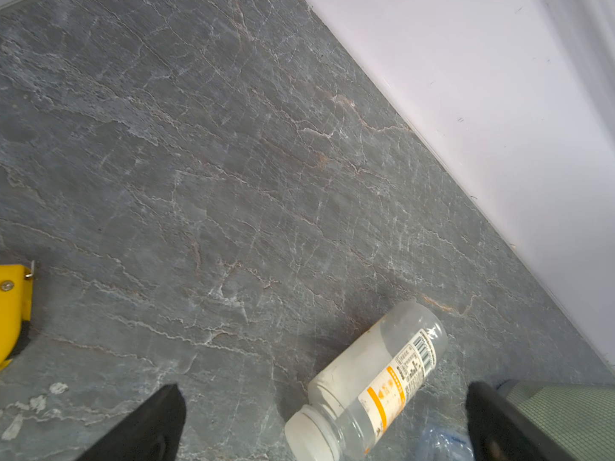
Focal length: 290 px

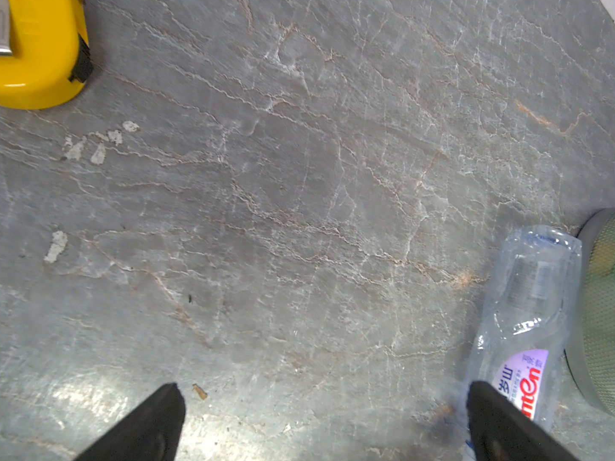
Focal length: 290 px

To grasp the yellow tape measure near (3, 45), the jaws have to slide left.
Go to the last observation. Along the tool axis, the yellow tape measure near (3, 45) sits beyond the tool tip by 7.8 cm.
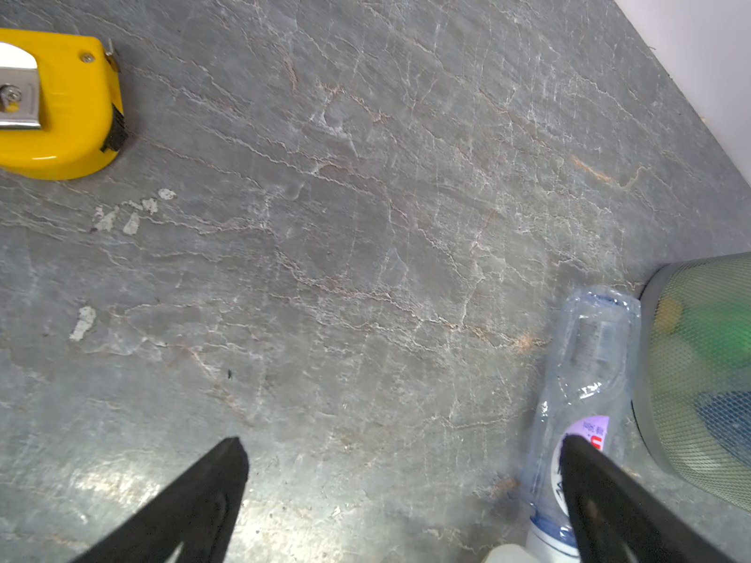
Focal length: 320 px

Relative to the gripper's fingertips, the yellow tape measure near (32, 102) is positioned 14.4 cm left, 8.9 cm up and 8.3 cm forward.
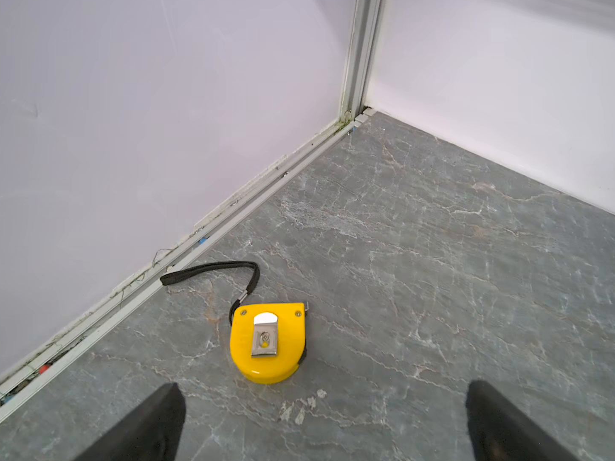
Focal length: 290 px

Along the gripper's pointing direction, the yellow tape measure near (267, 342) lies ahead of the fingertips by 9.7 cm.
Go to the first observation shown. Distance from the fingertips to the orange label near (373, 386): 12.3 cm.
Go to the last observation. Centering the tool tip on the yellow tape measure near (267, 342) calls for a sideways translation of 3.6 cm left.
